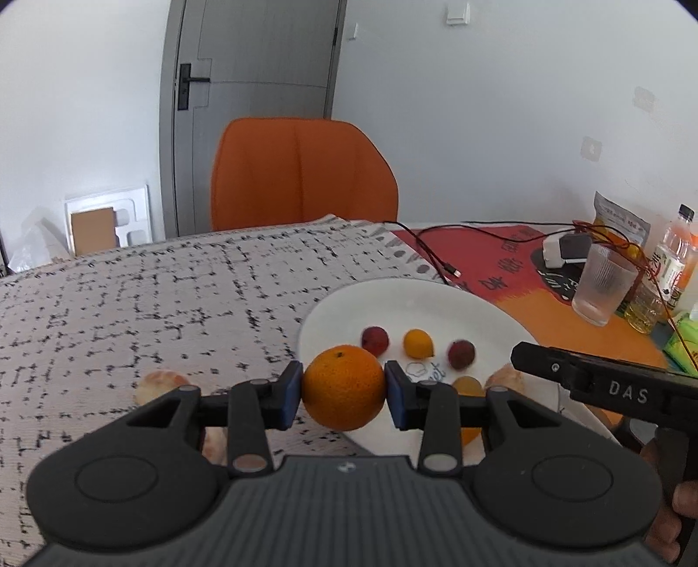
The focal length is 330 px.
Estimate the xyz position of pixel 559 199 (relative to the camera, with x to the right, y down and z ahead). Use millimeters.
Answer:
(532, -233, 665)

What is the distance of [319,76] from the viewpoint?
4.695 feet

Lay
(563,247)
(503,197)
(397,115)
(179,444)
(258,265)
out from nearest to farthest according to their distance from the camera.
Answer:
1. (179,444)
2. (258,265)
3. (563,247)
4. (503,197)
5. (397,115)

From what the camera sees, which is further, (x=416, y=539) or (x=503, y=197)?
(x=503, y=197)

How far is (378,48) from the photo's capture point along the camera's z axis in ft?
3.690

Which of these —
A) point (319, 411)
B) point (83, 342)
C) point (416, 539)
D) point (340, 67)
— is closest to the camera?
point (416, 539)

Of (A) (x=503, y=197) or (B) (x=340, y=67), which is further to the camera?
(B) (x=340, y=67)

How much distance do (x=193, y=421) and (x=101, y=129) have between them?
5.441 ft

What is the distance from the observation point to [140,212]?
1.332m

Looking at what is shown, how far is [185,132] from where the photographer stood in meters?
1.265

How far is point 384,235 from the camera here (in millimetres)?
482

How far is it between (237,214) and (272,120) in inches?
10.50

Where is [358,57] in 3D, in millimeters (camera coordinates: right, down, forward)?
(55, -1118, 1257)

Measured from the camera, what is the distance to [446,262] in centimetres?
46.2

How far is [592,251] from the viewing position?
356 millimetres

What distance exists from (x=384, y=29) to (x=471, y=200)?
0.881 meters

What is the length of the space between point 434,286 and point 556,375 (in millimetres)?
181

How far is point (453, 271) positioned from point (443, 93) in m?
0.819

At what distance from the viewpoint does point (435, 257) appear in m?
0.442

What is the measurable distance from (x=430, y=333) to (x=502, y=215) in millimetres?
710

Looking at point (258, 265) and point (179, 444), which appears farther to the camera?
point (258, 265)

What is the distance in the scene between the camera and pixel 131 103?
3.478 feet

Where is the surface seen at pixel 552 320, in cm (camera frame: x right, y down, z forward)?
(27.0, 3.7, 36.7)
